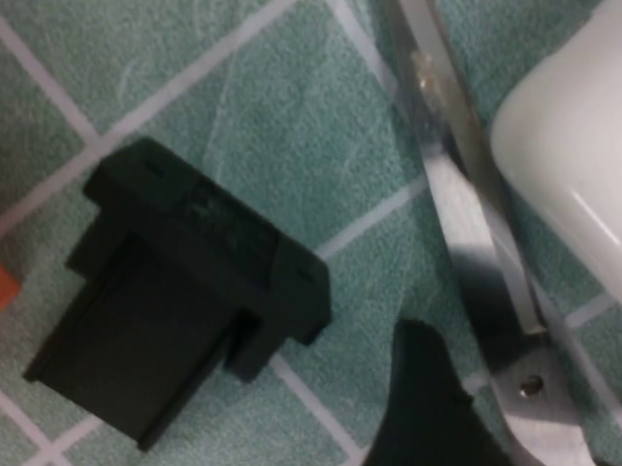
[request] What is the depth value of the steel blades at [462, 201]?
[reply] 4 inches
[request] Measure the straight-line distance from the steel blades at [462, 201] to the small black bracket at [188, 292].
[reply] 2 inches
[request] How far into the scene is the small black bracket at [188, 292], counting from the camera?
[reply] 4 inches
[request] Is the gap between the camera and the white earbud case at [573, 160] smaller than 5 inches? Reply YES or NO.
[reply] YES
